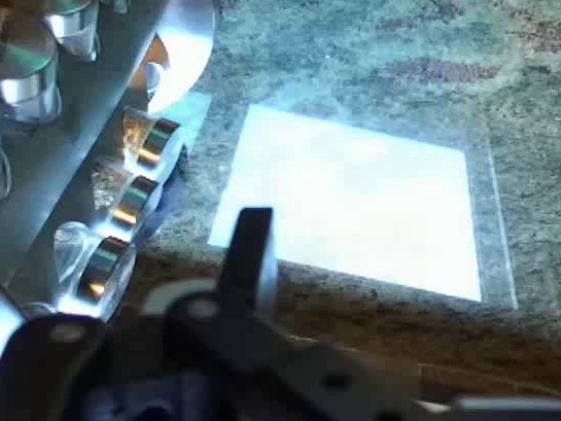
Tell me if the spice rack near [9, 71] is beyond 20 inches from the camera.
no
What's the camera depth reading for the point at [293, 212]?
around 26.1 inches
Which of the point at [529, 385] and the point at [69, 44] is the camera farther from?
the point at [529, 385]
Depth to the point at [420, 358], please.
around 30.2 inches
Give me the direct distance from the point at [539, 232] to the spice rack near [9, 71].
around 18.1 inches
